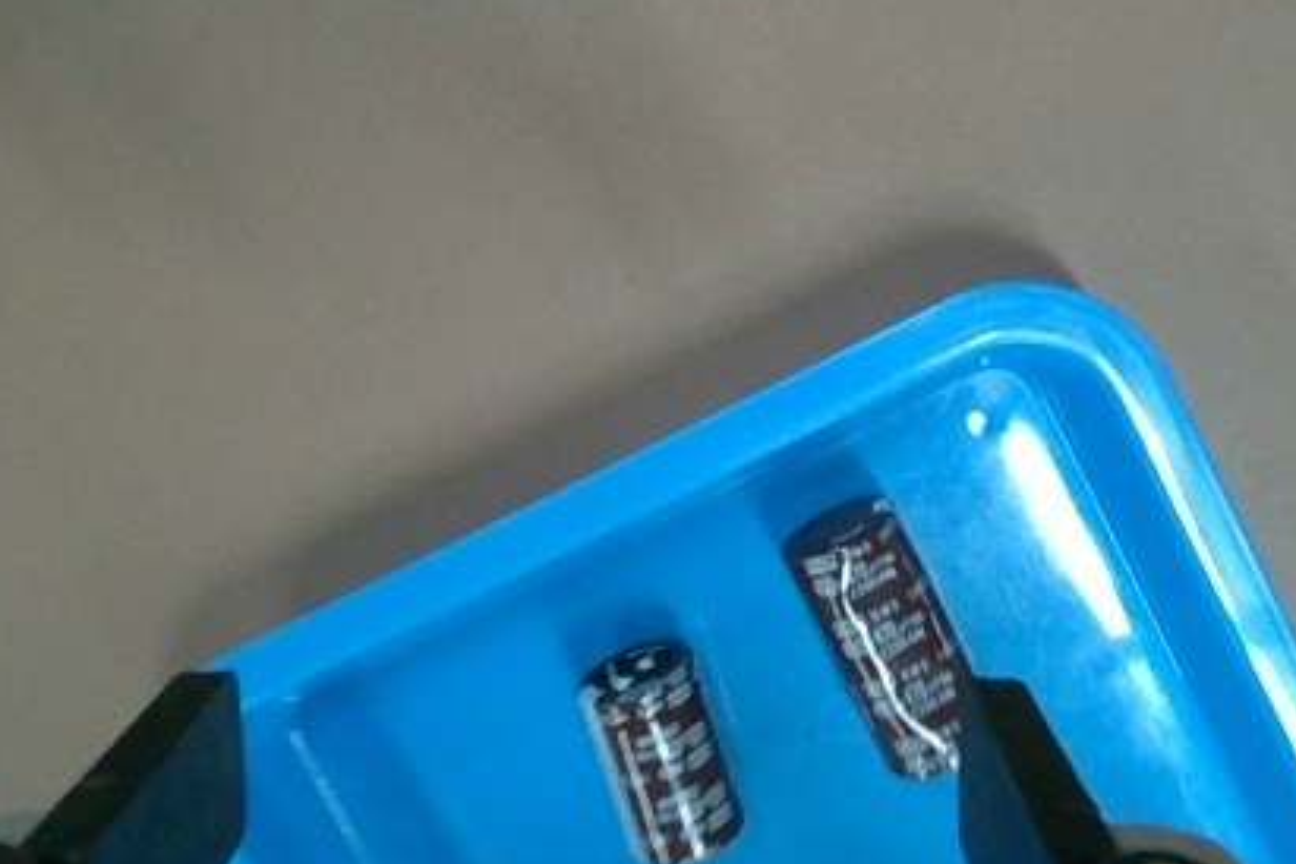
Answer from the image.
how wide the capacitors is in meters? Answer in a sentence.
The breadth of the capacitors is about 0.027 m.

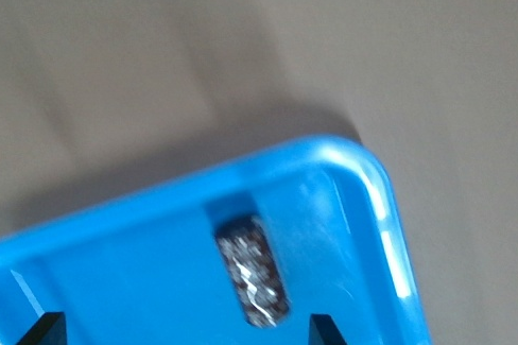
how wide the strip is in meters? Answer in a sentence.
The breadth of the strip is about 0.027 m.

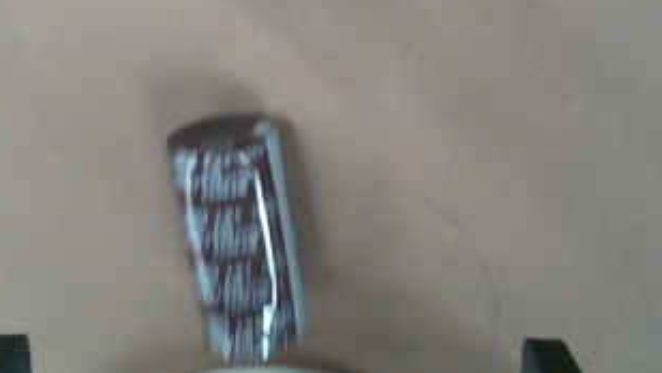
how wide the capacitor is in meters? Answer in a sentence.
The breadth of the capacitor is about 0.029 m.

